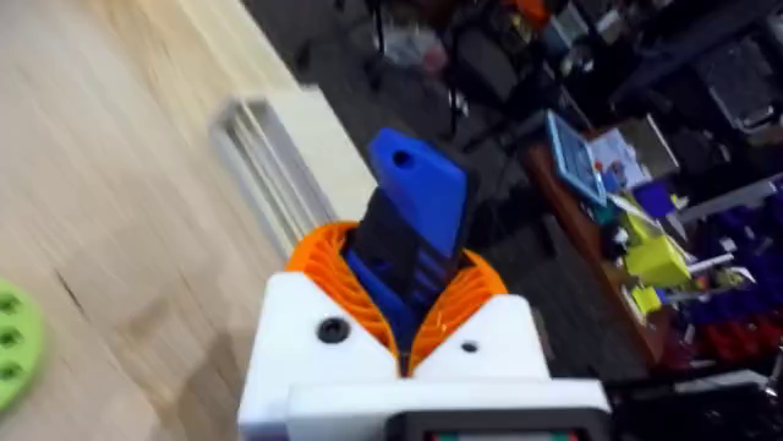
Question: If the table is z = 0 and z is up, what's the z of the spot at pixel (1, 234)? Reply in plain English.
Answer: Its height is 0 millimetres.

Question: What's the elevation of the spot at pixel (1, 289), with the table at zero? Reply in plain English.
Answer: Its height is 20 millimetres.

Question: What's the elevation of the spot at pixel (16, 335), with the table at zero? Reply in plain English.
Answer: Its height is 17 millimetres.

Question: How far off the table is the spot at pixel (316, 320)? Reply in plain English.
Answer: It's 237 millimetres up.

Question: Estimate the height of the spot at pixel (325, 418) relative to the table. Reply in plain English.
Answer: Its height is 257 millimetres.

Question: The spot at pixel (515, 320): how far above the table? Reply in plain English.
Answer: It's 266 millimetres up.

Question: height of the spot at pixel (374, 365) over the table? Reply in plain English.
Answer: It's 253 millimetres up.

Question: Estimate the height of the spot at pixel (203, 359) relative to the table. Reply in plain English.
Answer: It's 0 millimetres up.

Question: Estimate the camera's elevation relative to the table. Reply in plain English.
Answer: It's 329 millimetres up.

